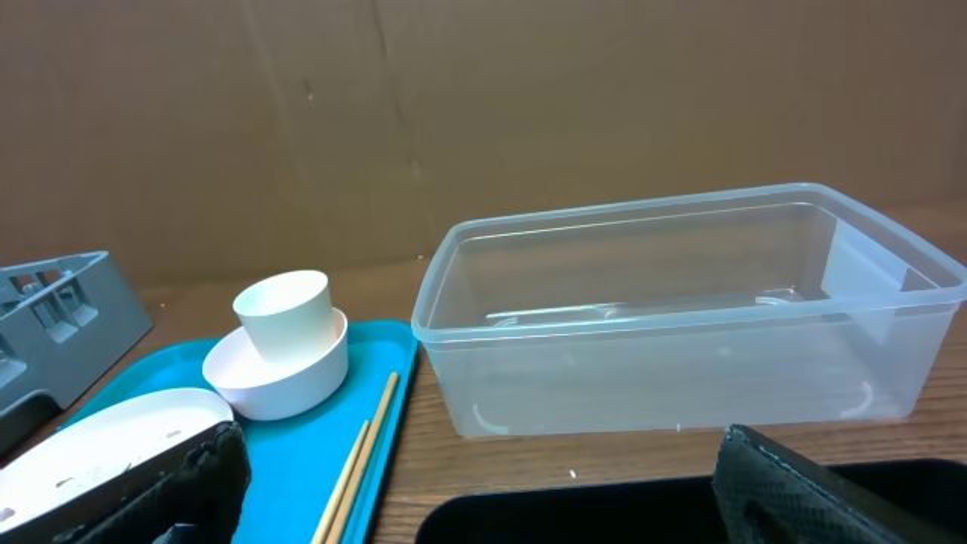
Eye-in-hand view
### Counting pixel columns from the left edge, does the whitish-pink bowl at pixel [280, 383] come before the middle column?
yes

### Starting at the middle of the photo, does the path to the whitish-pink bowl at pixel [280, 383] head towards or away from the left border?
towards

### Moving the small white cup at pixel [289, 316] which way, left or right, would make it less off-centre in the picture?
right

